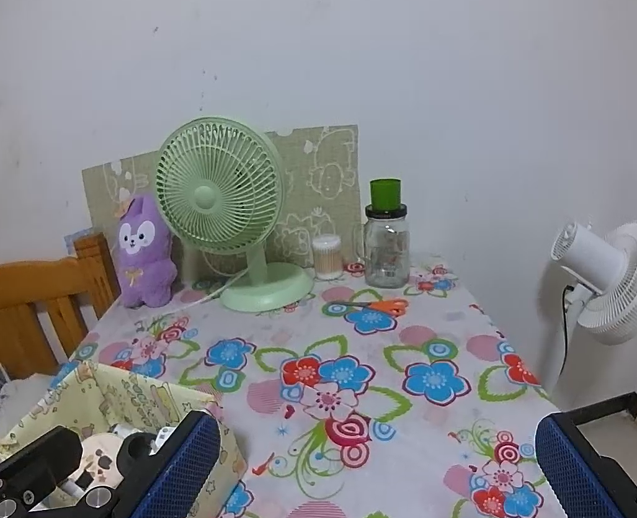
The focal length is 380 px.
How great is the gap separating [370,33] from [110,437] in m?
0.75

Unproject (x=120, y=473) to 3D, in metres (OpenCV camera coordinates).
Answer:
(-0.194, 0.187, 0.280)

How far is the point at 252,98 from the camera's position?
687 millimetres

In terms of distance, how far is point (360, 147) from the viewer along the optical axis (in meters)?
0.72

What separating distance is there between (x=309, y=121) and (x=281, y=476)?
608 mm

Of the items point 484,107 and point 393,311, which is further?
point 484,107

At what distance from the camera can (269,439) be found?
36.7cm

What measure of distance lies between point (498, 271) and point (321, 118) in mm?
521

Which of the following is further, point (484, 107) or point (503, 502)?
point (484, 107)

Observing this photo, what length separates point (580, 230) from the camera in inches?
24.69

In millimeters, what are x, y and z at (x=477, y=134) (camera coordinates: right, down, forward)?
(316, -265, 709)

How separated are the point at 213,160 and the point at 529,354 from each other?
35.87 inches

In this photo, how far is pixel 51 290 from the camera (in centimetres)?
76.0

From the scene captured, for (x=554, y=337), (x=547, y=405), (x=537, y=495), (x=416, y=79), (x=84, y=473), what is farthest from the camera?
(x=554, y=337)

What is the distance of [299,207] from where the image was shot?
767 millimetres

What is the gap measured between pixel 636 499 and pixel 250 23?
0.80 meters

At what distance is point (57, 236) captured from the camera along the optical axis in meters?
0.76

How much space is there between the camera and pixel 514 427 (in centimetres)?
33.2

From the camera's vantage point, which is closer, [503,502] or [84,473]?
[503,502]

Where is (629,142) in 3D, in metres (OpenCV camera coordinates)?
(0.749, -0.326, 0.685)

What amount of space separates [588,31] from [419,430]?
904 millimetres

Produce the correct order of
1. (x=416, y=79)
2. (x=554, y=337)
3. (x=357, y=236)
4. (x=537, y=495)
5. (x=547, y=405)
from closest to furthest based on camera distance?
(x=537, y=495) → (x=547, y=405) → (x=416, y=79) → (x=357, y=236) → (x=554, y=337)

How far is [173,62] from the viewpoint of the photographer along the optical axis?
65.0 centimetres
